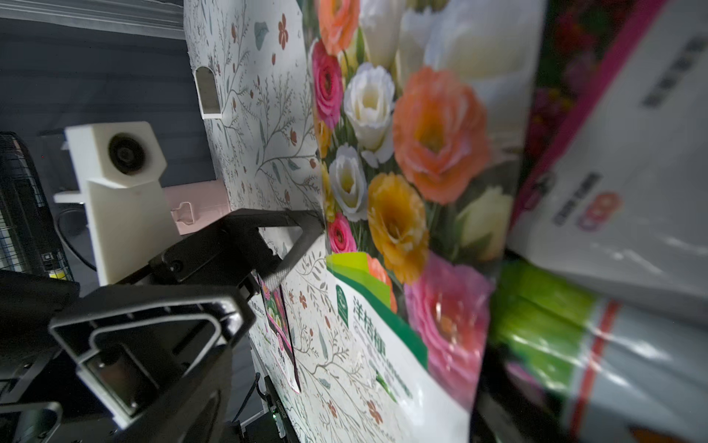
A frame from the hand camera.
Q: Fingertips to the Hollyhock packet at (x=399, y=153), what's the distance?
A: Roughly 2.9 in.
